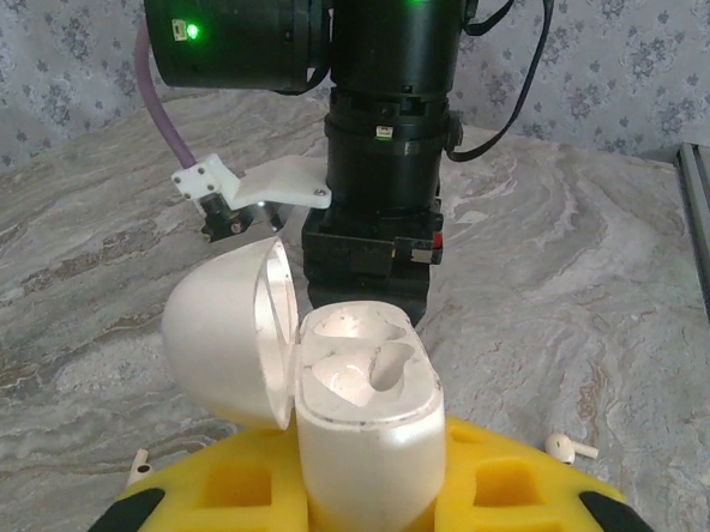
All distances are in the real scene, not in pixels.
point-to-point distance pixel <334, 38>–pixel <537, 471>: 7.3 inches
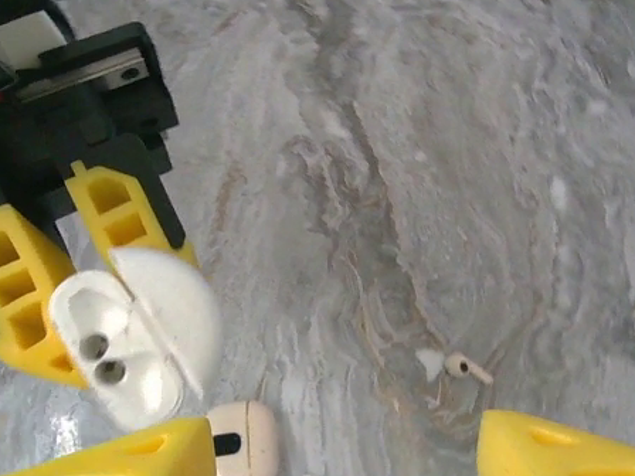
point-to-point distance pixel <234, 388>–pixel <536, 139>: 12.6 inches
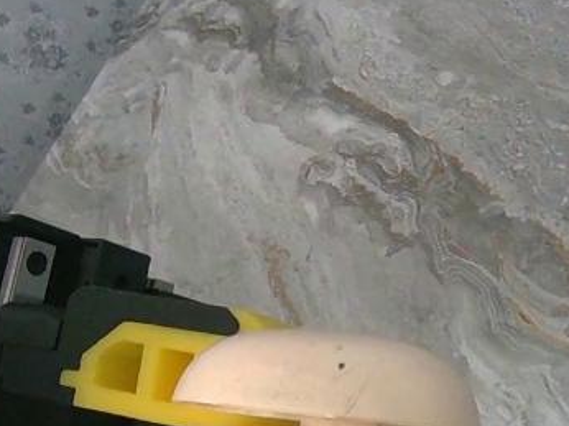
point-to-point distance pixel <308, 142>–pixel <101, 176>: 8.6 inches
